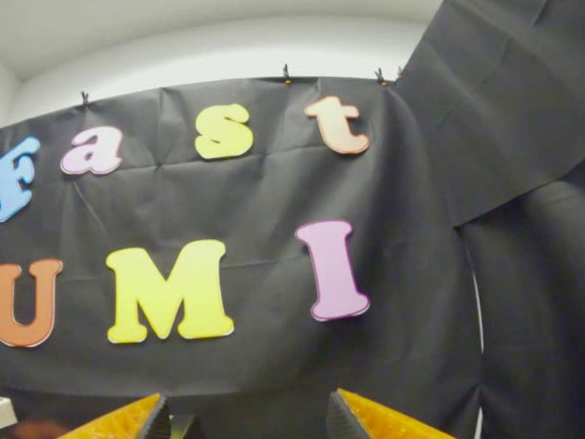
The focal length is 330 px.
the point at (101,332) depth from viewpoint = 72.3 cm
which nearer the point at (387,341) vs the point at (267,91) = The point at (387,341)
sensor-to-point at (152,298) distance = 78.8 cm
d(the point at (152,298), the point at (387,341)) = 65.8 cm
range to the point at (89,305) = 74.9 cm
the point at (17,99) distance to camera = 141.9 cm
